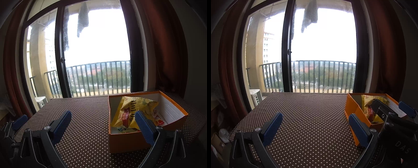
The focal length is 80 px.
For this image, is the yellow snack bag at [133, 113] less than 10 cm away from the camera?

no

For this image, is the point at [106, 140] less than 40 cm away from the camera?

yes

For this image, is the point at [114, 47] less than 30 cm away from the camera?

no

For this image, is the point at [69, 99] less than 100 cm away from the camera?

yes

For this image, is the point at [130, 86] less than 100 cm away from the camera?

yes

